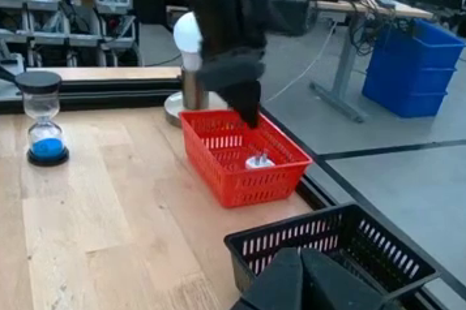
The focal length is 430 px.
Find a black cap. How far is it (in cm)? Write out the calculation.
Pixel: (35, 81)
Edges: (16, 82), (60, 82)
Size in the image = 60 - 16 = 44 px
True size: about 4.4 cm
Distance = focal length * true size / size in the image = 430 * 4.4 / 44 = 43.0 cm
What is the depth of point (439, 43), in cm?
294.4
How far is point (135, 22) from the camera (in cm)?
211.8
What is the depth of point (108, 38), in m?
2.037
